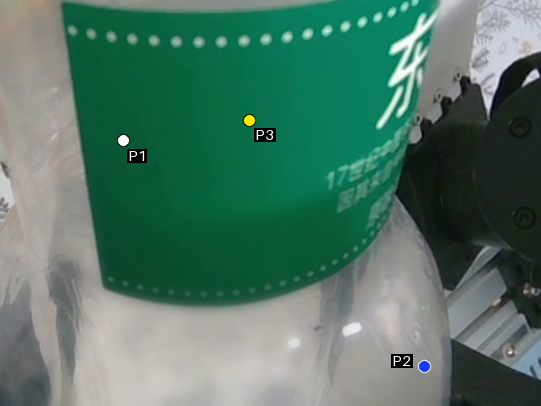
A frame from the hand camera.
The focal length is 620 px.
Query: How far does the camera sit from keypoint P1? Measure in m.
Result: 0.068m.
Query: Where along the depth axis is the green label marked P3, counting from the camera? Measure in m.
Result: 0.067m.
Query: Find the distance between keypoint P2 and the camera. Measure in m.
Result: 0.084m.
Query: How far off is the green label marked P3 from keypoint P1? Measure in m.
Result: 0.014m.
